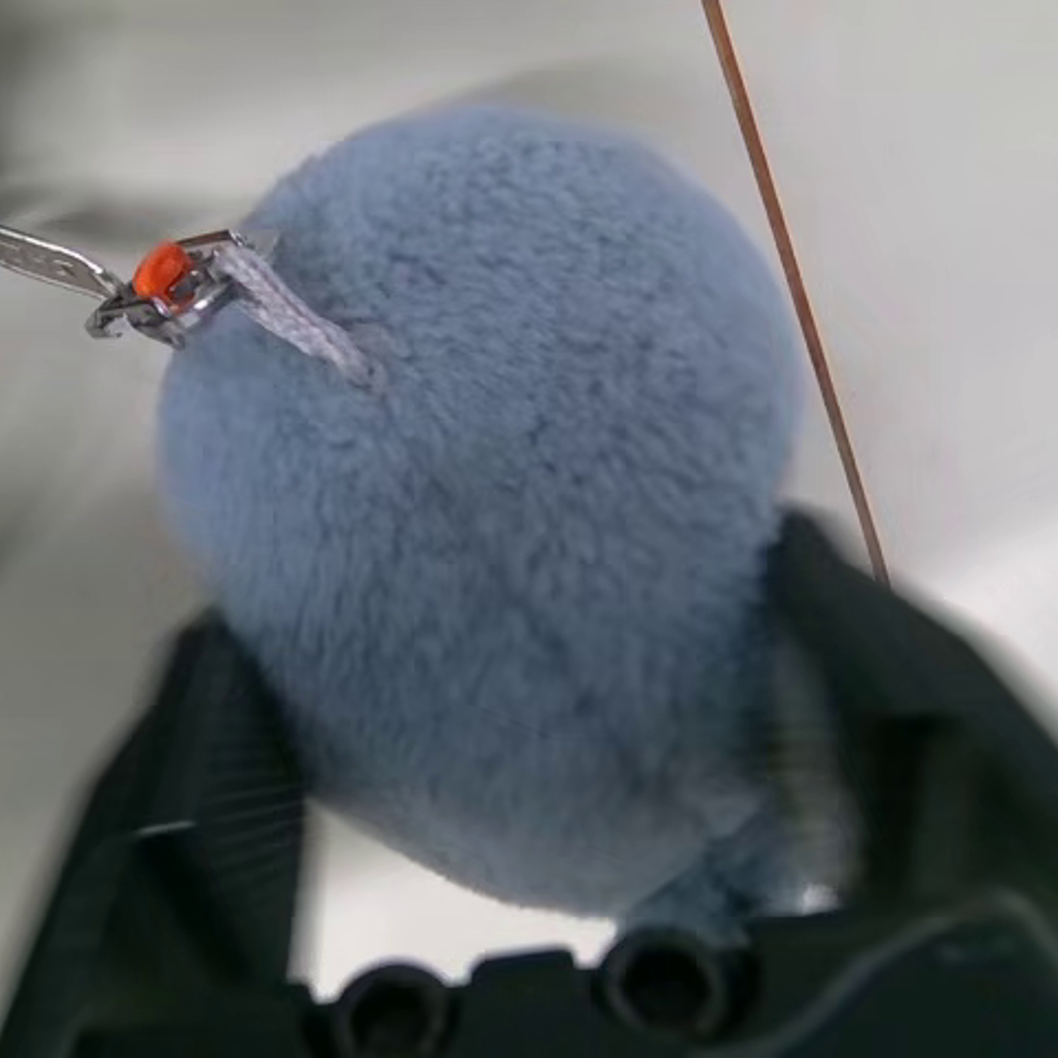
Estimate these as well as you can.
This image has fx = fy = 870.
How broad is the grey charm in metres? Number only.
0.057
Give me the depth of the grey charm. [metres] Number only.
0.079
